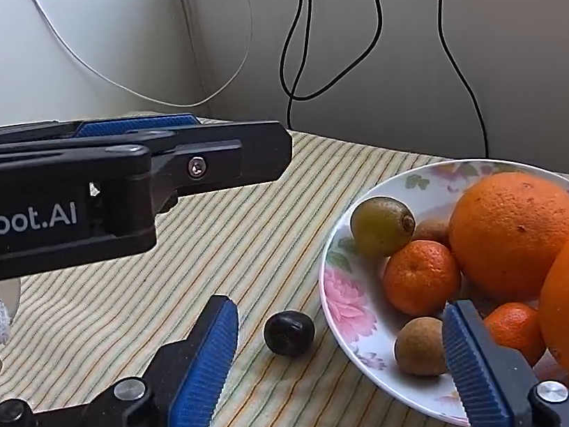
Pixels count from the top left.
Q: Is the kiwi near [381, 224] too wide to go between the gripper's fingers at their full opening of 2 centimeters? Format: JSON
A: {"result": true}
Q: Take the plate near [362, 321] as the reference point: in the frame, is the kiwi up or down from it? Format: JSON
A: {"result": "up"}
